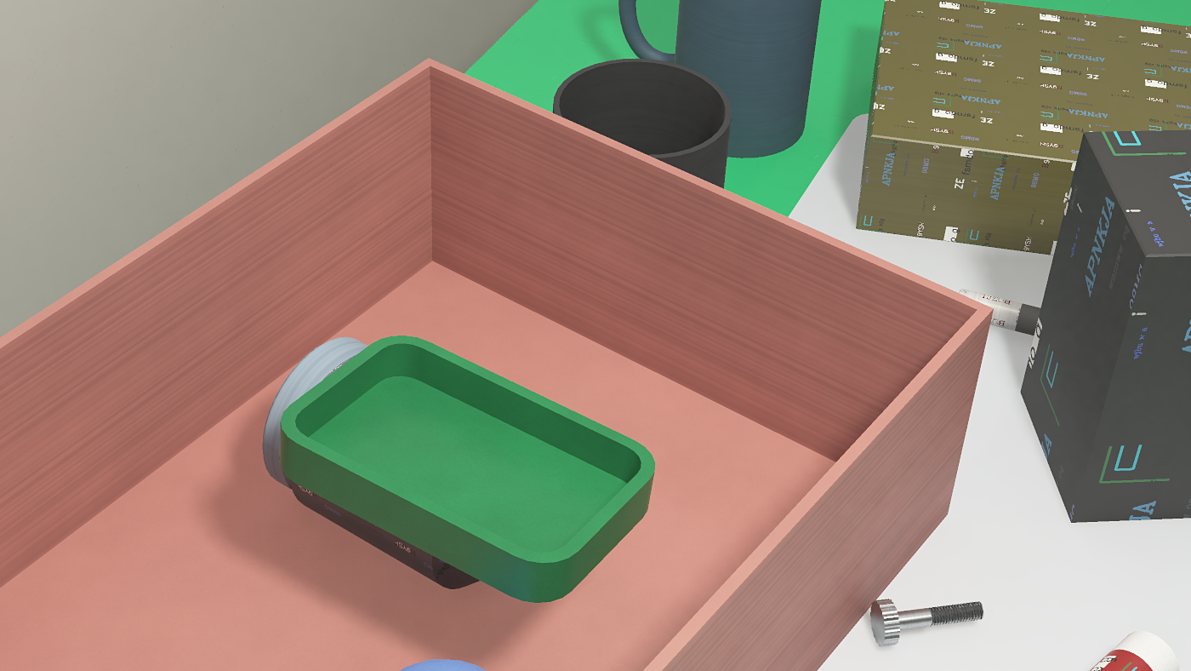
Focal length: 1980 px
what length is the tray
5.4 inches
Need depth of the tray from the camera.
30.8 inches
